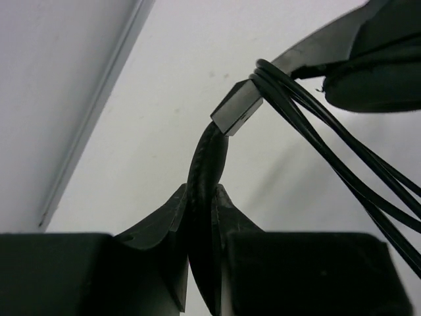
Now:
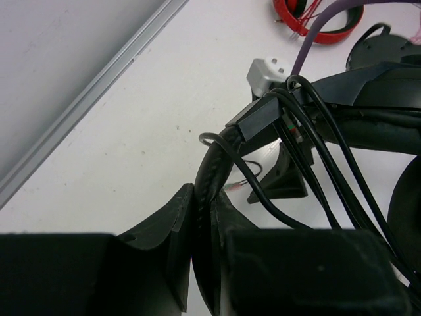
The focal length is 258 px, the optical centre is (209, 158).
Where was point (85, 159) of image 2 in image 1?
[124, 126]
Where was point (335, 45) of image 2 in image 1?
out of view
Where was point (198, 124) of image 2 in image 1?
[235, 64]
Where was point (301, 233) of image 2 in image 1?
on the gripper
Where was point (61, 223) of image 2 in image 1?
[114, 191]
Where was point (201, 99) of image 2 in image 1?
[235, 29]
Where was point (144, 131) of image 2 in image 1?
[175, 86]
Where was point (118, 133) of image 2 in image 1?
[149, 93]
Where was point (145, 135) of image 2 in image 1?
[176, 89]
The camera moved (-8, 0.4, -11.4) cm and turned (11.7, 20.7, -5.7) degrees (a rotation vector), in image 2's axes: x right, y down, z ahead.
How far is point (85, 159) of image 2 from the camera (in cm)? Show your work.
Match in image 1: (124, 126)
Lens distortion: small
Corrected for the turn = (124, 126) rotated by (-11.7, -20.7, 5.7) degrees = (4, 163)
Parallax in x = 4 - 85 = -81 px
Pixels from centre = 4 - 209 = -205 px
Depth = (focal length · move right - pixels from centre · move ahead) / parallax = (258 · (-8) - (-205) · (-11.4)) / (-81) = (-2064 - 2337) / (-81) = -4401 / (-81) = 54.3 cm
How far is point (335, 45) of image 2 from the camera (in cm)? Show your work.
Match in image 1: out of view, so can't triangulate
Estimated depth ≈ 54.8 cm
